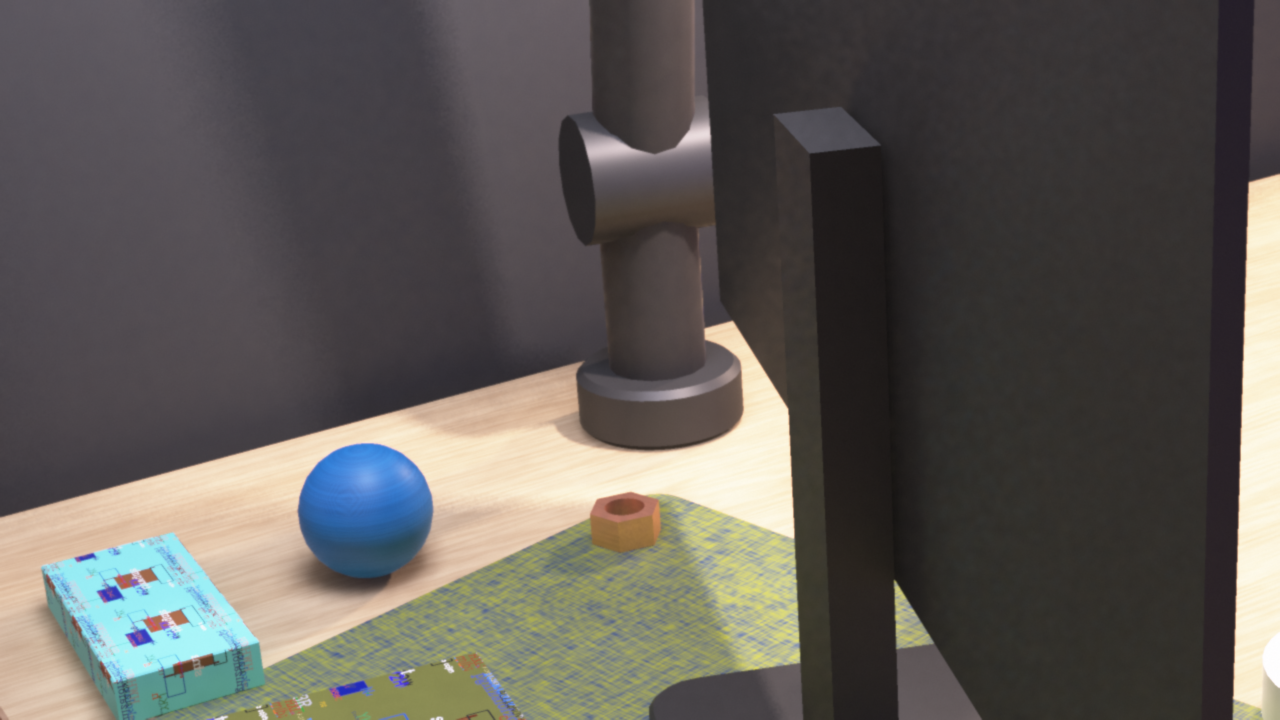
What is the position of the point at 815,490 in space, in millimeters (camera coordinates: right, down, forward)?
(64, 48, 822)

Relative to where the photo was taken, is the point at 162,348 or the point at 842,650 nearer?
the point at 842,650

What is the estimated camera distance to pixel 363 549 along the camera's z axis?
1084 millimetres

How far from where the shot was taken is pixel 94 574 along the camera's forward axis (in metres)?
1.088

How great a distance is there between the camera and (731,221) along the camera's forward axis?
1.071 m

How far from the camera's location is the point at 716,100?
3.514 ft

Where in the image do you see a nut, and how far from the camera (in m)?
(625,522), 1.119 m

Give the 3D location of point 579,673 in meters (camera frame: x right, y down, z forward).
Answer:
(-0.027, 0.141, 1.011)

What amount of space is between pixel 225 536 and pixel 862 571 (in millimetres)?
463

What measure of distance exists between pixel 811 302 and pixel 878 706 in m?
0.162

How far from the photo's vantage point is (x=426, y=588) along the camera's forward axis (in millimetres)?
1102

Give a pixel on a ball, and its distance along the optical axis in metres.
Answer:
(365, 510), 1.079 metres

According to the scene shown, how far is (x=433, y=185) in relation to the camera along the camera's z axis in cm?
133.0

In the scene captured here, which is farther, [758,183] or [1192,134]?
[758,183]

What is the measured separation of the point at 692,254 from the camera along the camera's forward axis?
1232 mm

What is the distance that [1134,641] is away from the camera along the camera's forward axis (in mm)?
576

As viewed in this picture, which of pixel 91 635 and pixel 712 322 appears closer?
pixel 91 635

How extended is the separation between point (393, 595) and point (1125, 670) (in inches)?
22.40

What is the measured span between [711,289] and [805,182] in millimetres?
678
